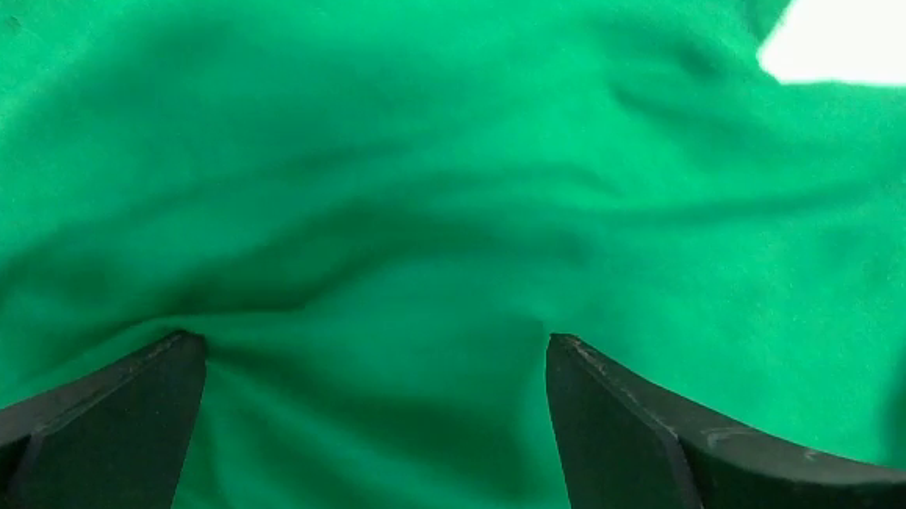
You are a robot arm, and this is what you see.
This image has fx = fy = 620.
gap between jaw tips and the green cloth at (371, 141)? -> 0.048 m.
